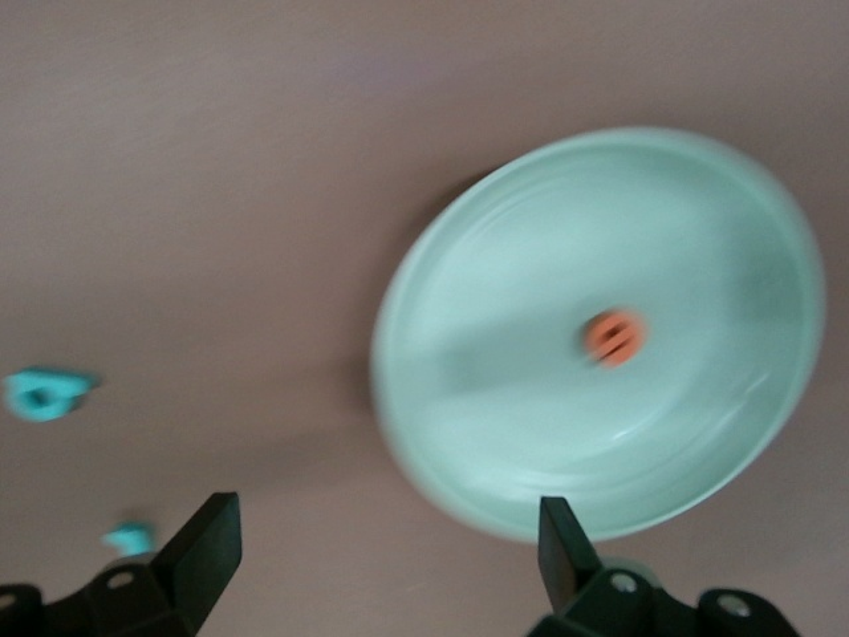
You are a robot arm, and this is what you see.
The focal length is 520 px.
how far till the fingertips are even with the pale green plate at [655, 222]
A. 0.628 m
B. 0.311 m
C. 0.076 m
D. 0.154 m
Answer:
C
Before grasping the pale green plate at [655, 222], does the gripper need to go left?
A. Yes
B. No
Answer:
B
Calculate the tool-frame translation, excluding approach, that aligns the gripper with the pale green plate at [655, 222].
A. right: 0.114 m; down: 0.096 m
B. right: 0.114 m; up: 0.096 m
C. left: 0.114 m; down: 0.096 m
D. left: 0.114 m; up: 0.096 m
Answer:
B
